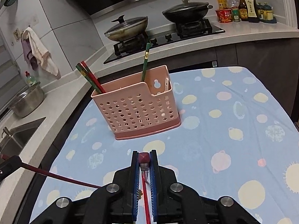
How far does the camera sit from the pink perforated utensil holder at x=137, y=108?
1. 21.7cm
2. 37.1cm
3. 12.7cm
2.
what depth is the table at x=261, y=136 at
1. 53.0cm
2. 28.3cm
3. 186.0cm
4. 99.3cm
2.
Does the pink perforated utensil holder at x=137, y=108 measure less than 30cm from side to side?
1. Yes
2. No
1.
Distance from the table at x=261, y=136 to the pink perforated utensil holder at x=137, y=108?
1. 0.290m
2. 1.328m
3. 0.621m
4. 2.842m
1.
